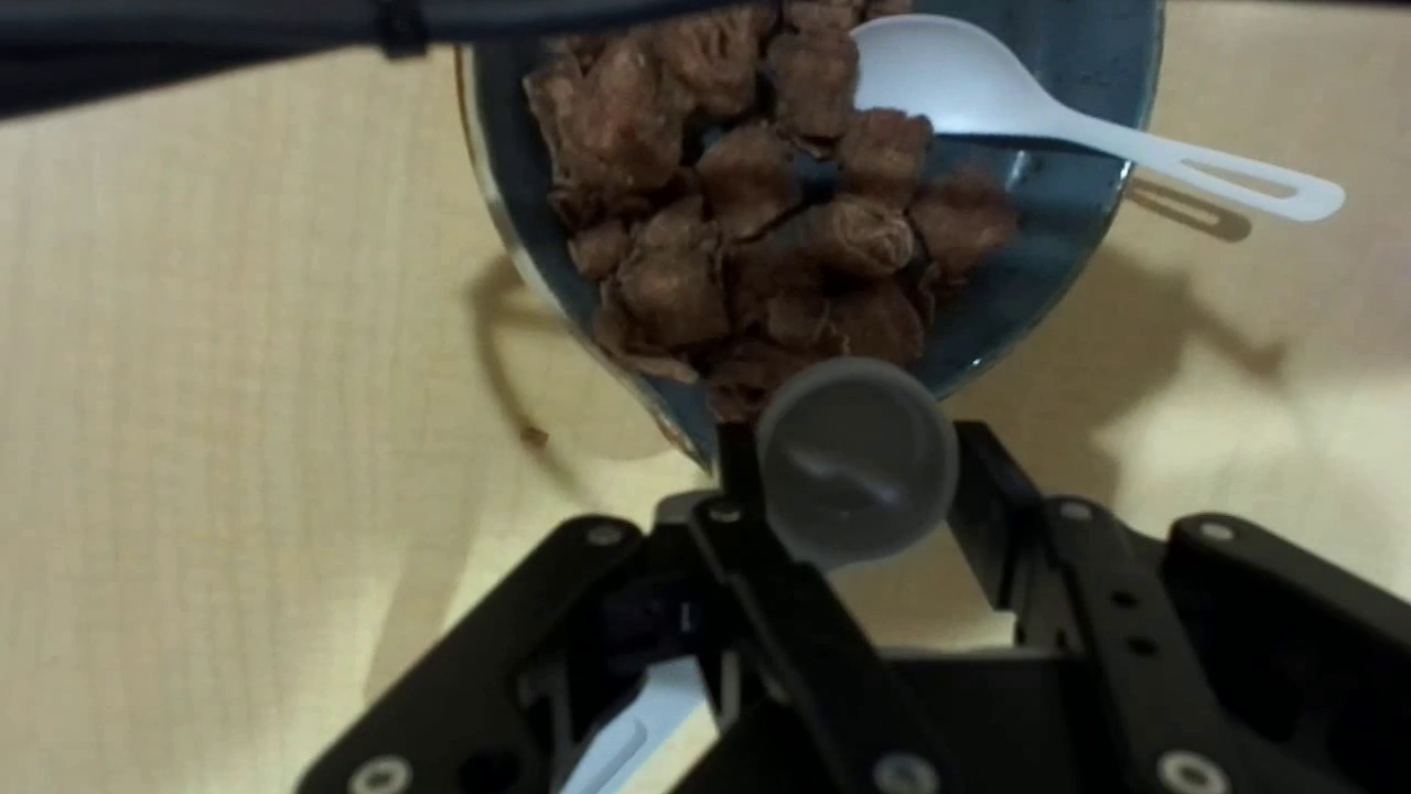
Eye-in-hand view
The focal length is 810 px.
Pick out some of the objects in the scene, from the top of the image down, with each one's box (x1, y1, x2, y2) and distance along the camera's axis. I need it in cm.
1. dark blue bowl: [462, 0, 1164, 463]; 22.5 cm
2. brown dried food chunk: [649, 4, 774, 117]; 17.0 cm
3. white plastic utensil: [852, 14, 1345, 222]; 21.2 cm
4. brown dried food chunk: [767, 32, 859, 139]; 20.3 cm
5. brown dried food chunk: [562, 36, 683, 192]; 18.2 cm
6. brown dried food chunk: [521, 58, 584, 182]; 18.9 cm
7. brown dried food chunk: [837, 109, 934, 210]; 21.6 cm
8. brown dried food chunk: [696, 124, 803, 240]; 20.7 cm
9. brown dried food chunk: [908, 174, 1017, 279]; 22.8 cm
10. brown dried food chunk: [806, 195, 915, 279]; 21.0 cm
11. brown dried food chunk: [634, 195, 718, 253]; 20.3 cm
12. brown dried food chunk: [568, 218, 631, 281]; 19.8 cm
13. brown dried food chunk: [724, 227, 821, 332]; 21.9 cm
14. brown dried food chunk: [616, 249, 731, 348]; 19.9 cm
15. brown dried food chunk: [830, 279, 924, 366]; 22.3 cm
16. brown dried food chunk: [592, 281, 699, 384]; 19.8 cm
17. brown dried food chunk: [707, 339, 822, 422]; 20.3 cm

